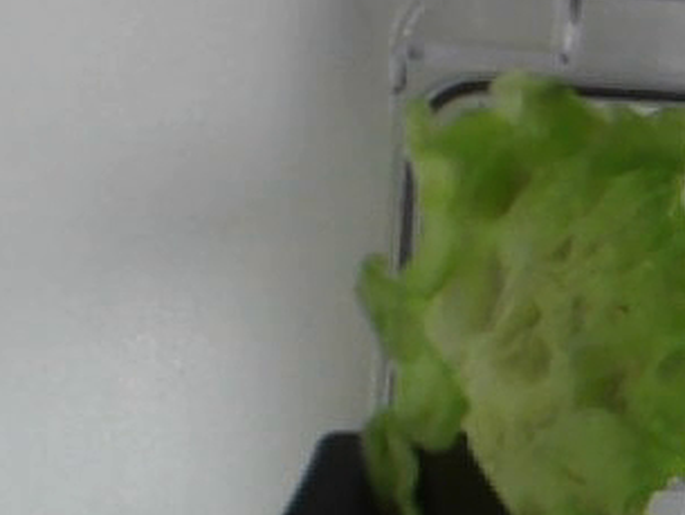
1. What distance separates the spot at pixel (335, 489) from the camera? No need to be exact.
Maybe 4 in.
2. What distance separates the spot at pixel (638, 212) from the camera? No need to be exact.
Maybe 6 in.
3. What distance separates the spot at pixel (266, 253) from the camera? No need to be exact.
Maybe 7 in.
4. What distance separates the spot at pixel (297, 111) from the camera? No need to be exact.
Maybe 7 in.
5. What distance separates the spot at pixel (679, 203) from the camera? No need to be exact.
Maybe 7 in.
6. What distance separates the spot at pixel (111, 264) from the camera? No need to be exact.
Maybe 7 in.
